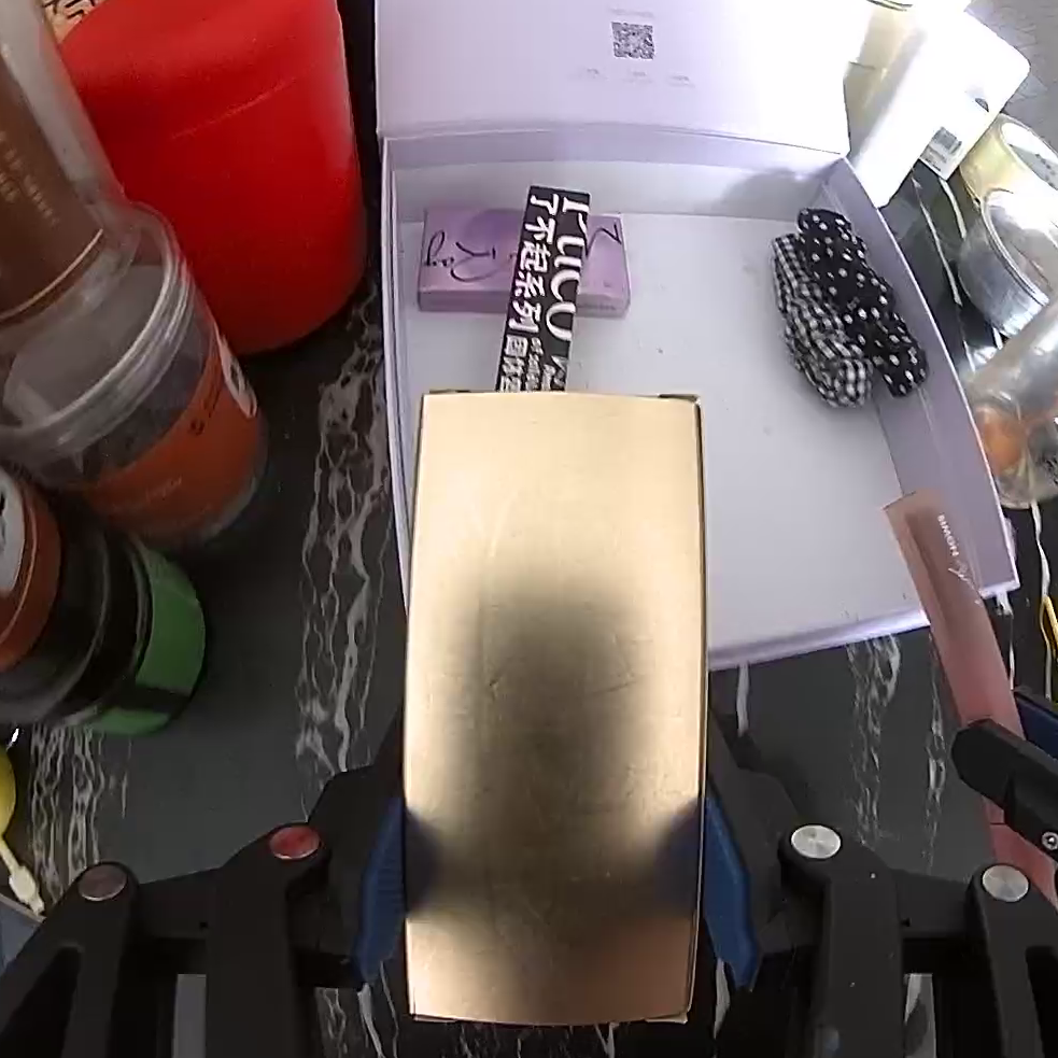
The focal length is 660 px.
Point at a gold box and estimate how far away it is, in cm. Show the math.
Position in the image: (552, 731)
Opposite edges: (405, 705), (704, 712)
Size in pixels = √((704 − 405)² + (712 − 705)²) = 299 px
Real size ≈ 4.4 cm
Distance from the camera = focal length × real size ÷ size in pixels = 660 × 4.4 ÷ 299 = 9.7 cm
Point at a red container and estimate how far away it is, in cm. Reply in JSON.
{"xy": [206, 75], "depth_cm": 13.0}
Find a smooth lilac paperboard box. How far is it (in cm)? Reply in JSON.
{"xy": [463, 261], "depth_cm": 26.1}
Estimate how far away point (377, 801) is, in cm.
8.7
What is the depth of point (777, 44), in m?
0.237
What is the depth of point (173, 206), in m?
0.163
